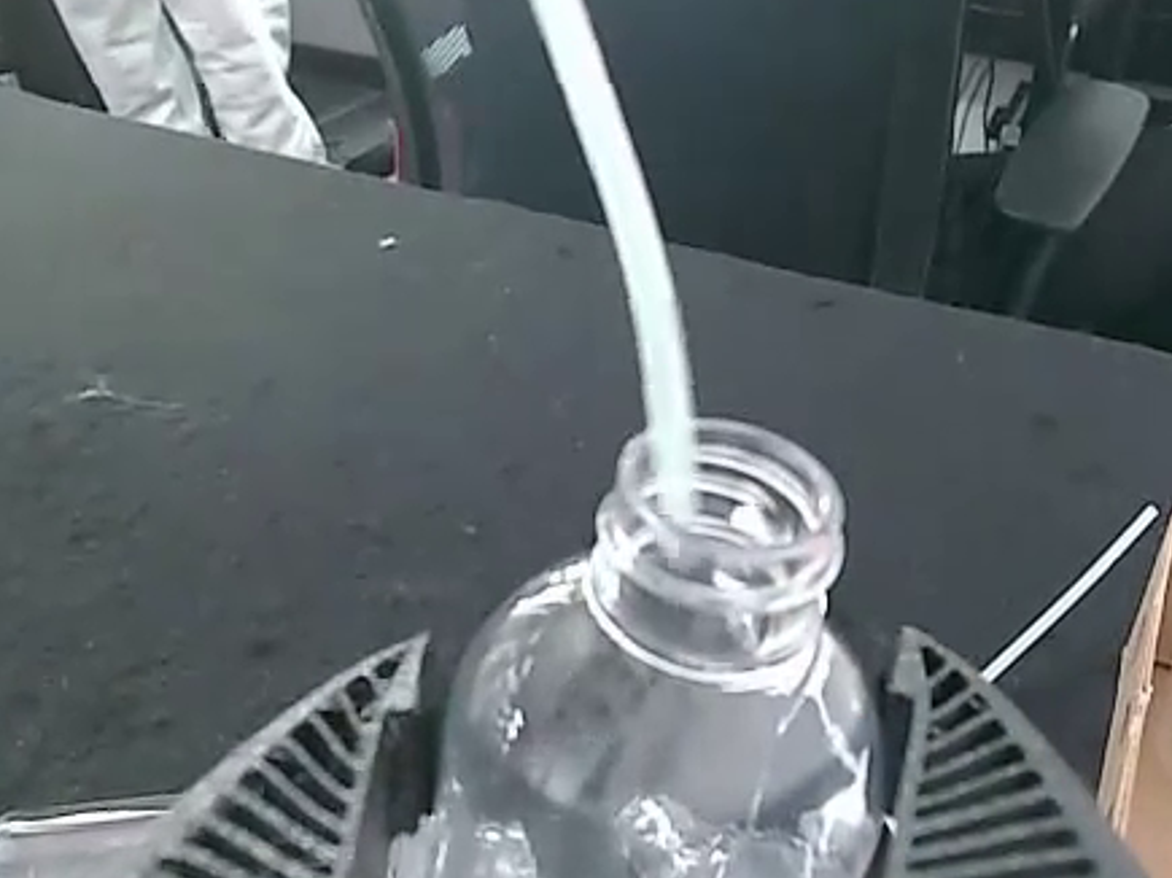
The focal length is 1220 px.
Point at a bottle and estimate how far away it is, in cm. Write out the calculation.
Location: (661, 787)
Opposite edges: (444, 755), (876, 803)
Span in pixels = √((876 − 444)² + (803 − 755)²) = 435 px
Physical span ≈ 4.3 cm
Distance from the camera = focal length × physical span / span in pixels = 1220 × 4.3 / 435 = 12.1 cm
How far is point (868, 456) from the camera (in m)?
0.402
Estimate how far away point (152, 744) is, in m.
0.318
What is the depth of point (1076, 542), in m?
0.367
